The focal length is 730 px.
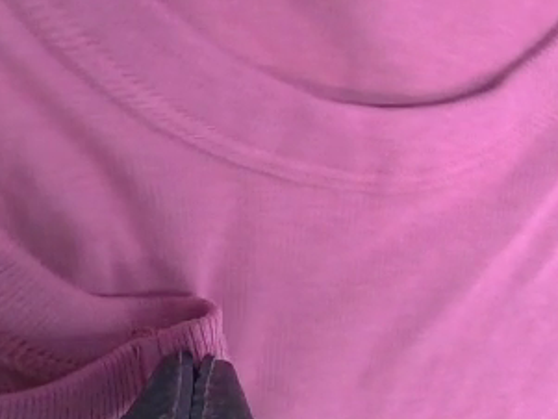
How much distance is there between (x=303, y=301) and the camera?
0.588ft

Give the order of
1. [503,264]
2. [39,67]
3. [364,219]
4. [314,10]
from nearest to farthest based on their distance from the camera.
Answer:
1. [39,67]
2. [314,10]
3. [364,219]
4. [503,264]

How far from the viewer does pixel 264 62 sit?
15.8cm

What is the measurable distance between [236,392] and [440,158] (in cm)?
9.2

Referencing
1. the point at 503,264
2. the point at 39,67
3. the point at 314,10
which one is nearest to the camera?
the point at 39,67

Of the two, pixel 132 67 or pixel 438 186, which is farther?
pixel 438 186

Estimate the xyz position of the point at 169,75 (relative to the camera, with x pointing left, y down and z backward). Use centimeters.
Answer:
(2.2, -2.6, -14.7)

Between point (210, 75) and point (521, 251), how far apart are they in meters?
0.11

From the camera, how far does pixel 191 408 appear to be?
108 millimetres

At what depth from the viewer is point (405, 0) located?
0.550 feet

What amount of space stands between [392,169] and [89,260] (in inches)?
2.97

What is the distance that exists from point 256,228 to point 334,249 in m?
0.02

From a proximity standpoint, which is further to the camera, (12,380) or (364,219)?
(364,219)

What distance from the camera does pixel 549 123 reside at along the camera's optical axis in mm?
201

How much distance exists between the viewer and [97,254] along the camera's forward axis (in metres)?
0.15

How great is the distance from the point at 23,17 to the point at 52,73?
0.01 metres

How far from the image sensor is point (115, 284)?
15.3cm

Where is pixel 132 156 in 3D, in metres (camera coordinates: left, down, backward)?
(0.030, -0.011, -0.148)

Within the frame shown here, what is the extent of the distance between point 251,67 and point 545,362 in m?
0.14

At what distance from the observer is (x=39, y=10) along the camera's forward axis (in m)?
0.13

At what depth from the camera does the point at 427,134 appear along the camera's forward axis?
18.0cm

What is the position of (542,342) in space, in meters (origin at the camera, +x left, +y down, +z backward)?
(-0.081, 0.041, -0.227)

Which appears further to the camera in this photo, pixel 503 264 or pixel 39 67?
pixel 503 264
